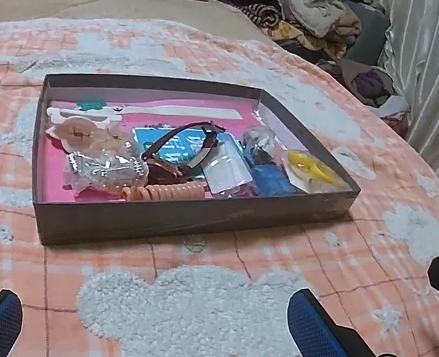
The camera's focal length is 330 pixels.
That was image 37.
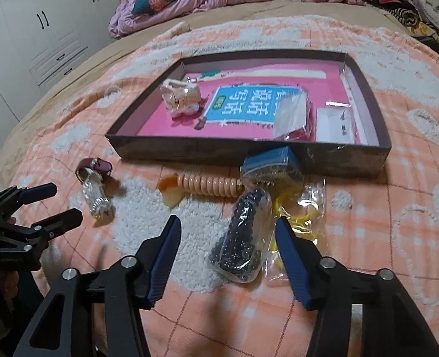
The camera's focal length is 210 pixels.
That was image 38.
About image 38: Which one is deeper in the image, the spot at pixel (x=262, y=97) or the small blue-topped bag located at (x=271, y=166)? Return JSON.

{"estimate": "spot at pixel (x=262, y=97)"}

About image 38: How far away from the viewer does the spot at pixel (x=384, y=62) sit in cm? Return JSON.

{"estimate_cm": 28.4}

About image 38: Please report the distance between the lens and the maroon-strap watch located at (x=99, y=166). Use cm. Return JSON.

{"estimate_cm": 20.8}

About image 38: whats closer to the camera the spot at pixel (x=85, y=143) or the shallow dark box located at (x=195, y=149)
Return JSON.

{"estimate": "shallow dark box located at (x=195, y=149)"}

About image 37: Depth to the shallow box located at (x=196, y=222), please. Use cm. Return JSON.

{"estimate_cm": 24.7}

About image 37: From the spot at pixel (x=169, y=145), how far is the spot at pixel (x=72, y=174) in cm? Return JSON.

{"estimate_cm": 12.1}

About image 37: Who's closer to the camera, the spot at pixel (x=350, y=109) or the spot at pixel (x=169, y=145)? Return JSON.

{"estimate": "spot at pixel (x=169, y=145)"}

